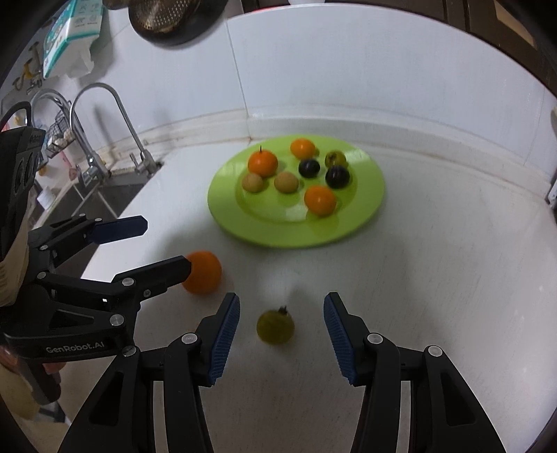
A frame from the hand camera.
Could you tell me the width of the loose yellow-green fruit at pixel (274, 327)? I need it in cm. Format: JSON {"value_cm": 2.9}
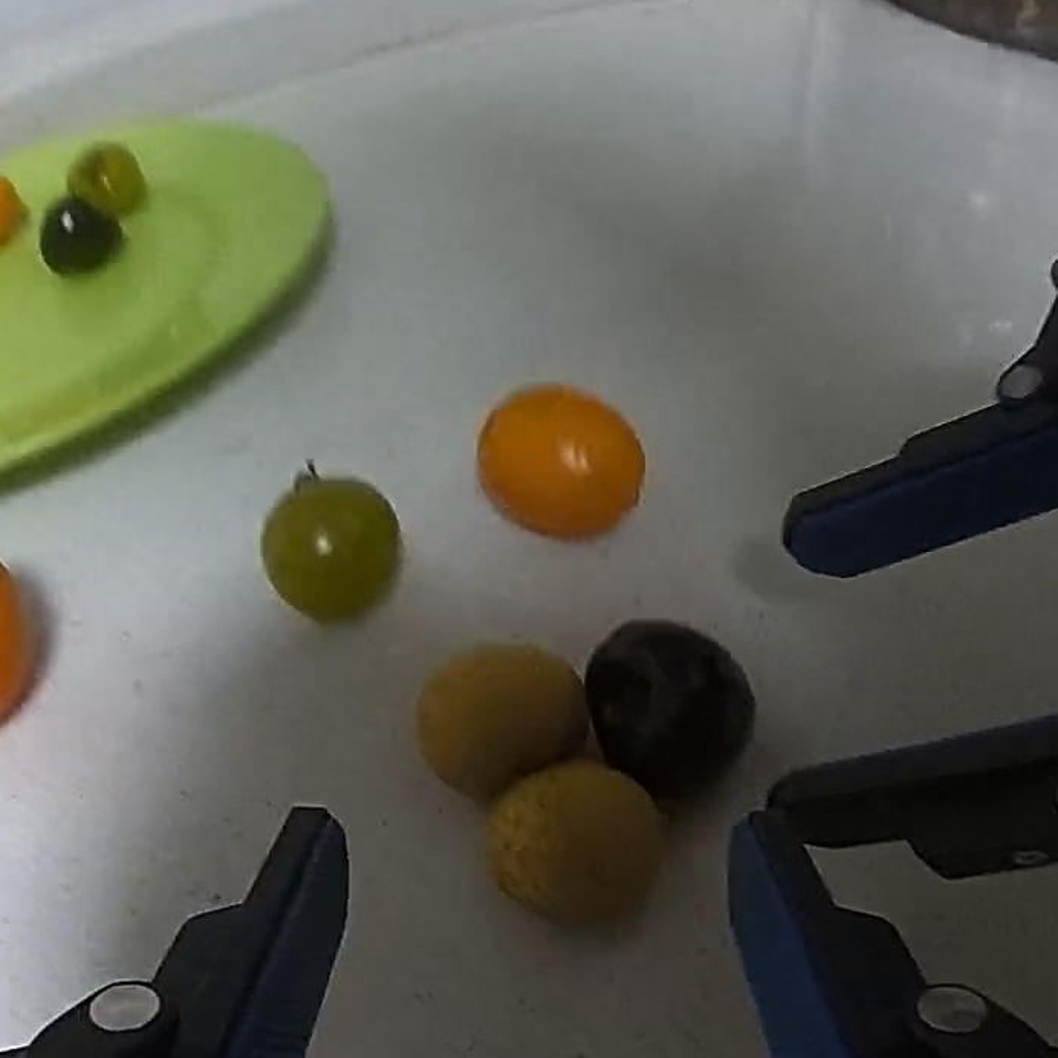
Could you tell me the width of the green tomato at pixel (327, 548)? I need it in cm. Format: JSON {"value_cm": 2.7}
